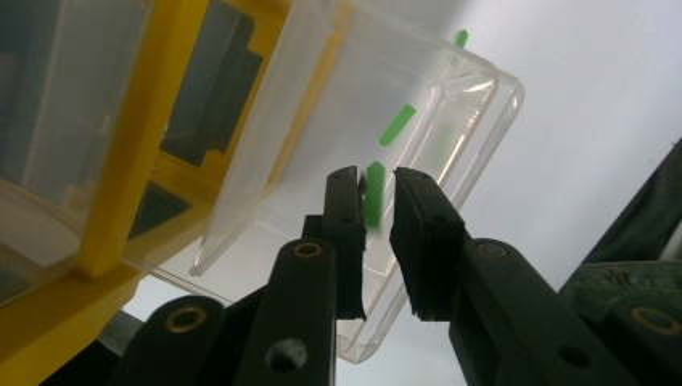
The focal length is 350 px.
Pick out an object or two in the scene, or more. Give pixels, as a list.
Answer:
- green strip (373, 193)

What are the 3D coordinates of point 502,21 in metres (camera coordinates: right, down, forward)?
(0.130, -0.138, 0.279)

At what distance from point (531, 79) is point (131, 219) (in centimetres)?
30.0

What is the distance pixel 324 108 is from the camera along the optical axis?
0.31 metres

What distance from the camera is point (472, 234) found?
32.2cm

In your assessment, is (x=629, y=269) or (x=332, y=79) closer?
(x=332, y=79)

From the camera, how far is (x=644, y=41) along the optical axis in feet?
0.88

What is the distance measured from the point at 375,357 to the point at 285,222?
171 mm

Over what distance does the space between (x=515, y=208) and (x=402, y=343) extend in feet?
0.57

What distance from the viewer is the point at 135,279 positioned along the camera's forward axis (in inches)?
5.38

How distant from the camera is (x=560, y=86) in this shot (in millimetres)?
284

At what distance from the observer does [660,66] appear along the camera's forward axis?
0.27m

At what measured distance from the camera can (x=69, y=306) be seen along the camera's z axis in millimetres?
114

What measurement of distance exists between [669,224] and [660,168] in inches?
2.56

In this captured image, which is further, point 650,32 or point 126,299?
point 650,32

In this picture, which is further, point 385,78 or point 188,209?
point 385,78

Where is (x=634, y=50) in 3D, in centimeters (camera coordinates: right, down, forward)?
(23.0, -11.2, 27.2)

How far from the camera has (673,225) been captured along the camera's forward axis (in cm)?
38.9
